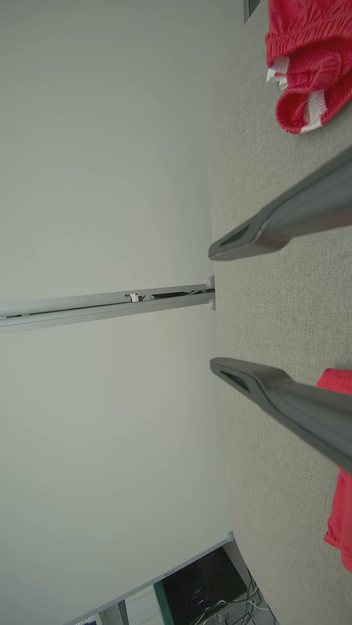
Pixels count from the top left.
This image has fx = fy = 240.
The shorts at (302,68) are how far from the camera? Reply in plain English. From the lens, the shorts at (302,68) are about 8.3 inches away.
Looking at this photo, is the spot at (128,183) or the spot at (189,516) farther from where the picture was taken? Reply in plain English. Between the spot at (128,183) and the spot at (189,516), the object deeper in the scene is the spot at (189,516).
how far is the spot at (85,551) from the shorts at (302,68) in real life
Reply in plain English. In the real scene, the shorts at (302,68) and the spot at (85,551) are separated by 46.0 inches, point to point.
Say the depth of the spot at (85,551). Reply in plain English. The range from the camera to the spot at (85,551) is 28.5 inches.
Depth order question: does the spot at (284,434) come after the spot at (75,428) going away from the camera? no
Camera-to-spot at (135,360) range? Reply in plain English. From the lens, the spot at (135,360) is about 28.3 inches away.
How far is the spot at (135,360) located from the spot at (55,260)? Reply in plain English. In the real scene, the spot at (135,360) and the spot at (55,260) are separated by 13.8 inches, point to point.
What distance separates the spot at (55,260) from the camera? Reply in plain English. The z-distance from the camera to the spot at (55,260) is 24.2 inches.
